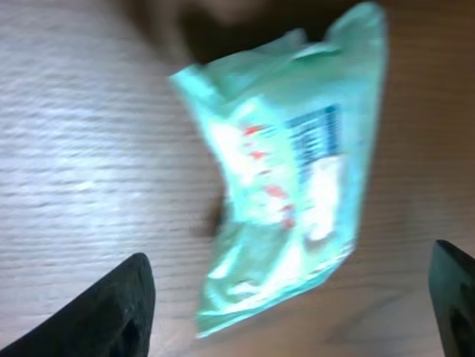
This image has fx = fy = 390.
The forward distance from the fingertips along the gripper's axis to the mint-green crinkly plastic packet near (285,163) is 4.1 cm.
